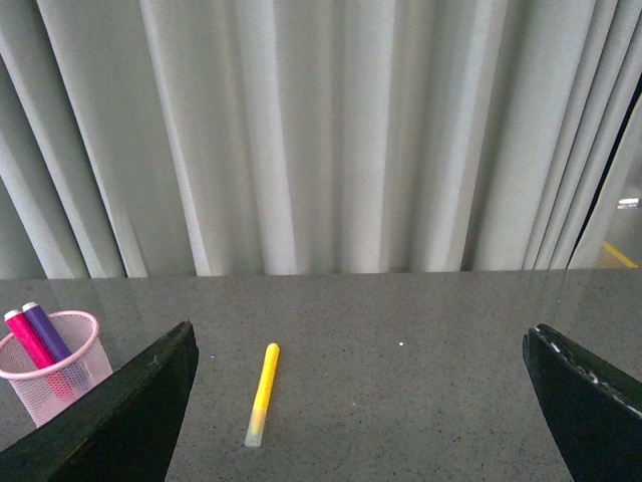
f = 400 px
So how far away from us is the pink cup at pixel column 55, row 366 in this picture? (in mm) 342
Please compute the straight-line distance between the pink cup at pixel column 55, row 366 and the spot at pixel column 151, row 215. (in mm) 350
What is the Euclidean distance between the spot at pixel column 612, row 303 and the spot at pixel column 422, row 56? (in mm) 445
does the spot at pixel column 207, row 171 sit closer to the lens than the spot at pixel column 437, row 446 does no
